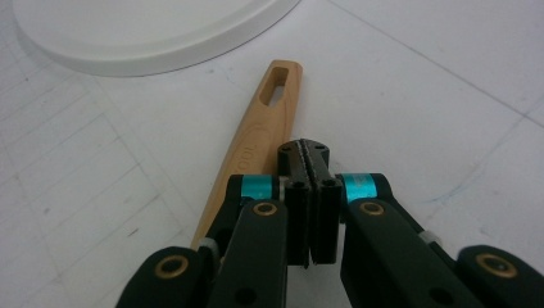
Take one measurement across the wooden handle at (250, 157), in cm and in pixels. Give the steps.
Actual size ≈ 1.8 cm
Edges: (228, 148), (275, 168)
Apparent size = √((275 − 228)² + (168 − 148)²) = 51 px
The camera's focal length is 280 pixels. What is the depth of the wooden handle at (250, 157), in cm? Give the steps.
Distance from the camera = focal length × actual size / apparent size = 280 × 1.8 / 51 = 9.9 cm
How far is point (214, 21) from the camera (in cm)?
13.7
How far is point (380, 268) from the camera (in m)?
0.052
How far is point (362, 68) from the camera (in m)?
0.128
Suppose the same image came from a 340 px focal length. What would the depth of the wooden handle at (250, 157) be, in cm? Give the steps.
Distance from the camera = focal length × actual size / apparent size = 340 × 1.8 / 51 = 12.0 cm
